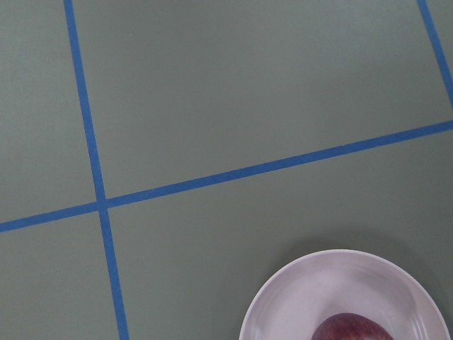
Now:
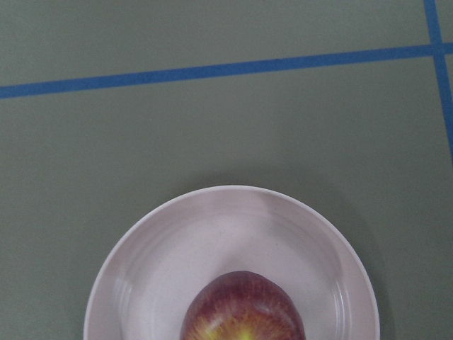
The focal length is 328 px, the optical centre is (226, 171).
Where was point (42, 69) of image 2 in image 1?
[171, 176]
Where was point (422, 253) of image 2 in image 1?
out of view
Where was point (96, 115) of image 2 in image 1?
[215, 205]
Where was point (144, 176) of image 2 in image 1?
[256, 247]
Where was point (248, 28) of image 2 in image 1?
[316, 127]
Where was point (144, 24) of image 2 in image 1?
[240, 134]
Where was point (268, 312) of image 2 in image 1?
out of view
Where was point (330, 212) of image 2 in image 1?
[398, 258]
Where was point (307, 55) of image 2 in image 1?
[363, 142]
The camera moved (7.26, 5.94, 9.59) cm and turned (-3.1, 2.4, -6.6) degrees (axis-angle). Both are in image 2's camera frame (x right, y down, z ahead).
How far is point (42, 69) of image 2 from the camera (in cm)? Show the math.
Match in image 1: (171, 176)
Lens distortion: small
Without the rotation = (171, 176) rotated by (3.1, -2.4, 6.6) degrees = (158, 151)
Shift in x = 158 - 42 = 116 px
Pixels from centre = 158 - 226 = -68 px
Depth = (focal length · move right - pixels from centre · move ahead) / shift = (328 · 7.26 - (-68) · 9.59) / 116 = (2381.28 - (-652.12)) / 116 = 3033.4 / 116 = 26.2 cm
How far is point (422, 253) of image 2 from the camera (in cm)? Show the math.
Match in image 1: out of view, so can't triangulate
Estimated depth ≈ 25.8 cm
